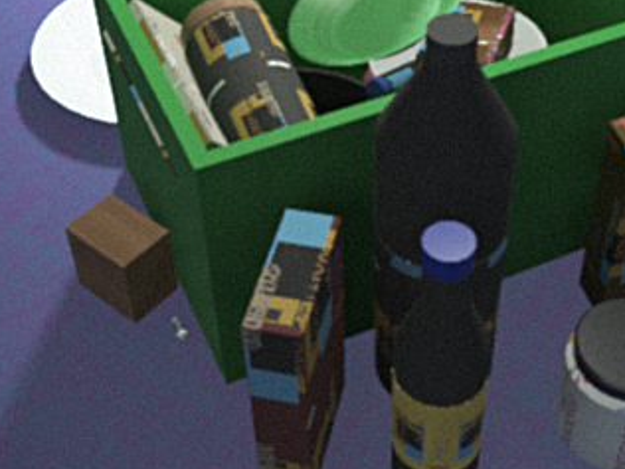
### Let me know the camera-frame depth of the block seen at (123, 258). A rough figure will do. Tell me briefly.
Depth: 86 centimetres.

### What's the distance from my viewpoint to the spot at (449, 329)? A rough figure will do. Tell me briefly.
66 centimetres, roughly.

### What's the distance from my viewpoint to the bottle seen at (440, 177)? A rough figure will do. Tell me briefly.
I'd estimate 66 centimetres.

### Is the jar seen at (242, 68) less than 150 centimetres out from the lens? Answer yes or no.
yes

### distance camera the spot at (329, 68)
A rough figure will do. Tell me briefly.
Close to 102 centimetres.

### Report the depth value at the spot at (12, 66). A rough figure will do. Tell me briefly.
Looks like 112 centimetres.

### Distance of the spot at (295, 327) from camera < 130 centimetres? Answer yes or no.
yes

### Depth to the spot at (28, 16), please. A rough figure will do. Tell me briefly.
That's 118 centimetres.

